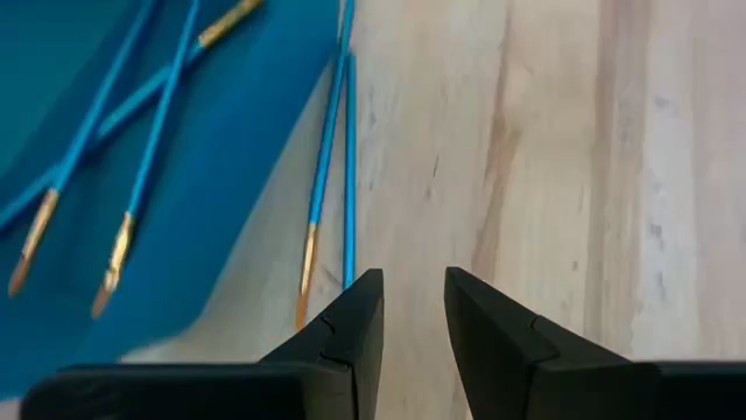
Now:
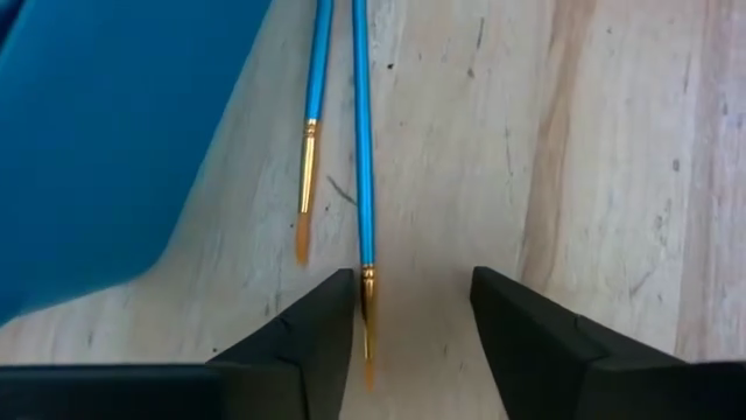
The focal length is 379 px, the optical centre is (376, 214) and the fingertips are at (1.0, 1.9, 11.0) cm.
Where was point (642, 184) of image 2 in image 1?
[550, 282]
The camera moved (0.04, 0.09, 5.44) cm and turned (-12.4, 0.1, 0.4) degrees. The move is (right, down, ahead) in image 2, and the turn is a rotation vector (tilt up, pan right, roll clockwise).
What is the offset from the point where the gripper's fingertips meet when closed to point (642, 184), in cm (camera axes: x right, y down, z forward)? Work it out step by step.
In image 1: (550, 282)
Lens distortion: small
Corrected for the turn = (550, 282) rotated by (12.4, -0.1, -0.4) degrees = (547, 198)
Shift in x = 547 − 642 = -95 px
Pixels from centre = 547 − 376 = 171 px
Depth = (focal length × move right − pixels from centre × move ahead) / shift = (379 × 0.04 − 171 × 5.44) / (-95) = (15.16 − 930.24) / (-95) = -915.08 / (-95) = 9.6 cm
Right of the camera = (x − centre x) × depth / focal length = (642 − 376) × 9.6 / 379 = 6.7 cm
Down from the camera = (y − centre y) × depth / focal length = (184 − 214) × 9.6 / 379 = -0.8 cm
From the fingertips = (right, down, depth) − fingertips = (6.7, -0.8, 9.6) − (1.0, 1.9, 11.0) = (5.7, -2.7, -1.4) cm
Between the fingers? no
